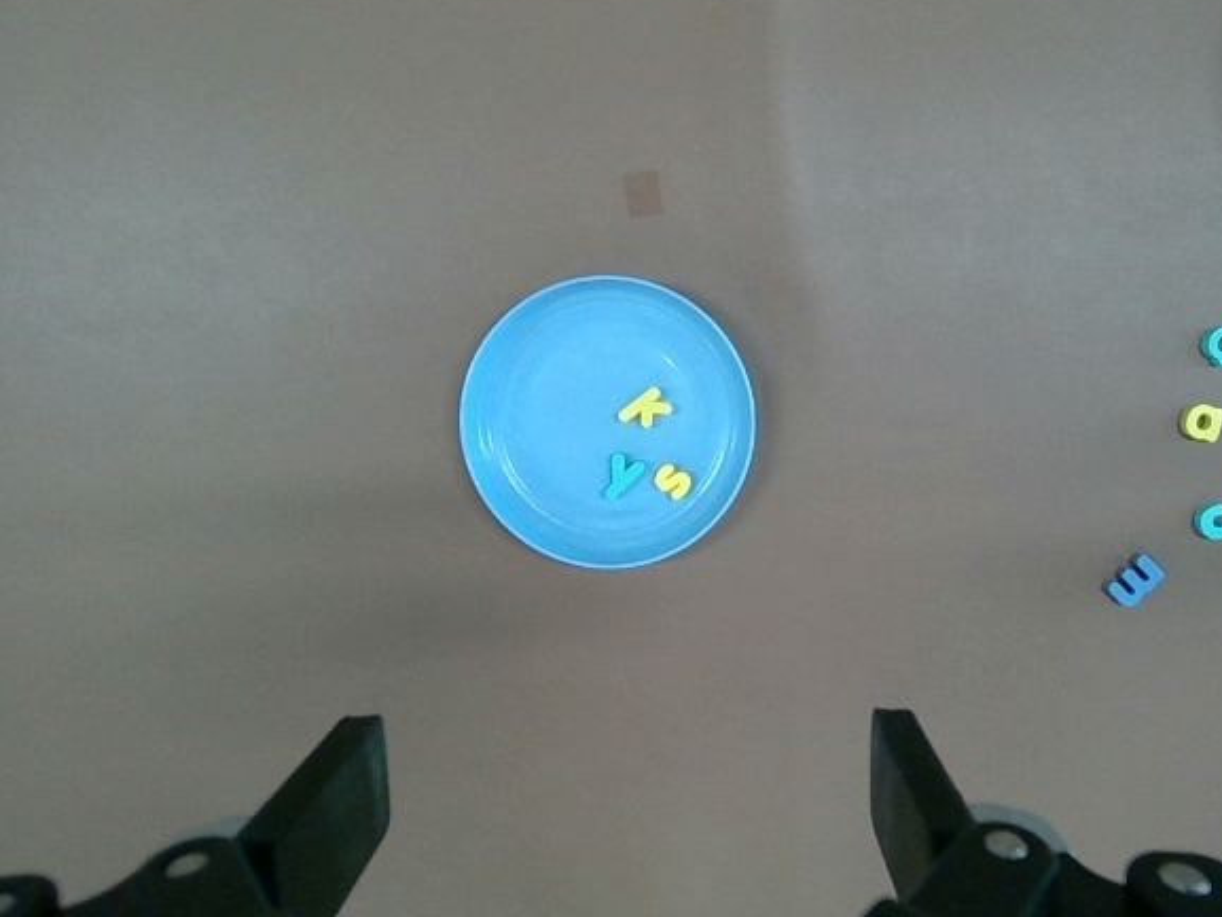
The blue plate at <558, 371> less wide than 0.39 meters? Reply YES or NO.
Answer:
YES
